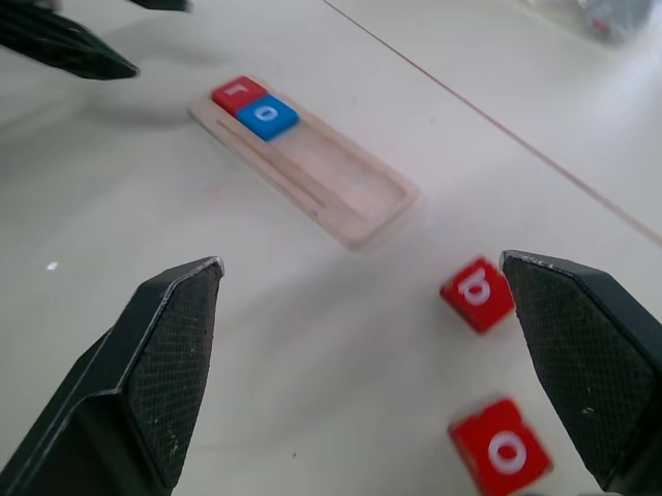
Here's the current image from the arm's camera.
Am I right that the spot at pixel x=580, y=40 is closer to the camera than the spot at pixel x=443, y=275, or not?
a. No b. Yes
a. No
How far is the spot at pixel x=154, y=471 to the spot at pixel x=580, y=40?
a. 180.1 inches b. 37.8 inches c. 82.5 inches d. 17.3 inches
d. 17.3 inches
Along the viewing direction, how far away is the spot at pixel x=61, y=38?
a. 12.5 inches b. 8.7 inches
b. 8.7 inches
